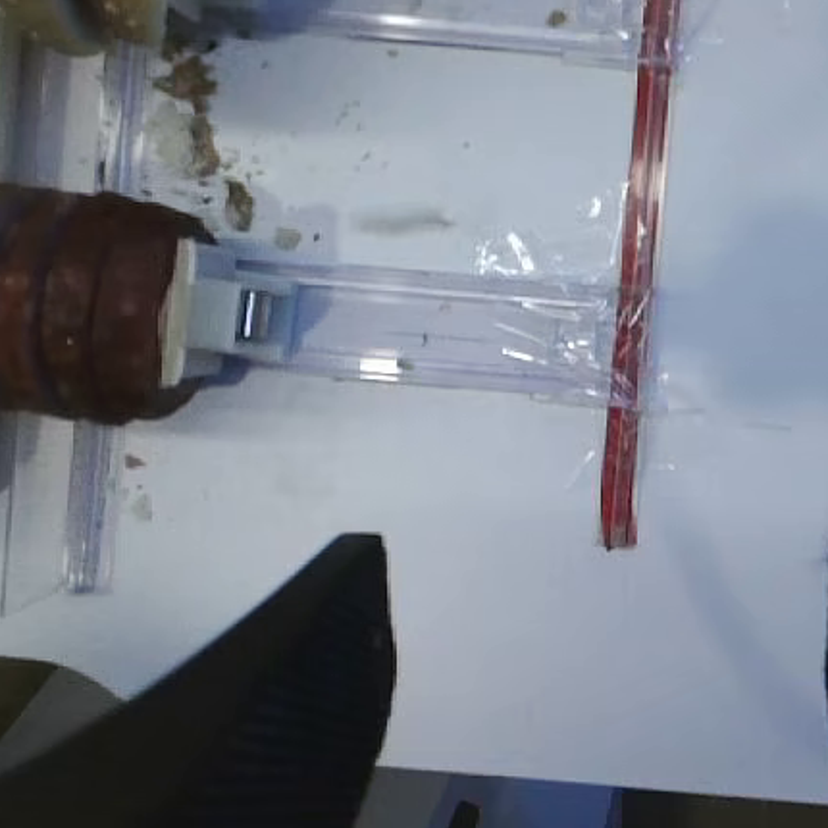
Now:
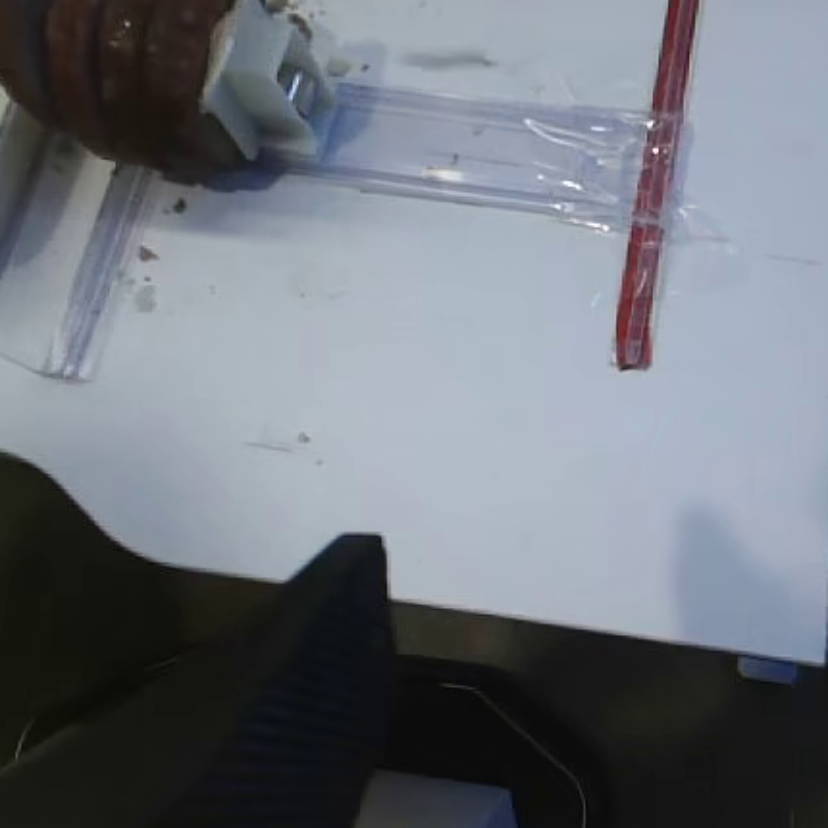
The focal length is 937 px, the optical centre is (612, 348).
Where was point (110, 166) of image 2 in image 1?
hidden
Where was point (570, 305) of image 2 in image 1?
[554, 489]
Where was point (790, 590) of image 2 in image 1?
[767, 746]
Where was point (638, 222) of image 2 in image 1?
[614, 397]
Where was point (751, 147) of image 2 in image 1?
[724, 307]
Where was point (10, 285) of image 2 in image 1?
[8, 504]
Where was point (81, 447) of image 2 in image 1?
[116, 658]
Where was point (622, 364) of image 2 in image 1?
[608, 545]
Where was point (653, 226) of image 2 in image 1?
[629, 401]
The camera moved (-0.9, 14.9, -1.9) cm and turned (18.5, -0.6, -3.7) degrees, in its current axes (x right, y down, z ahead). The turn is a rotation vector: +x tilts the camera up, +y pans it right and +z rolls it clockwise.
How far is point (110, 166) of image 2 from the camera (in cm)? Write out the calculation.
Same point in image 1: hidden, so can't triangulate
Depth ≈ 30.5 cm
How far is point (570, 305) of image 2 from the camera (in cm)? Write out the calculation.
Same point in image 1: (554, 489)
Lens distortion: small
With the camera's turn undone = (554, 489) rotated by (-18.5, 0.6, 3.7) degrees = (538, 822)
Parallax in y = 822 - 305 = 517 px
Pixels from centre = 822 - 348 = 474 px
Depth = (focal length · move down - pixels from centre · move ahead) / parallax = (937 · 14.9 - 474 · (-1.9)) / 517 = (13961.3 - (-900.6)) / 517 = 14861.9 / 517 = 28.7 cm
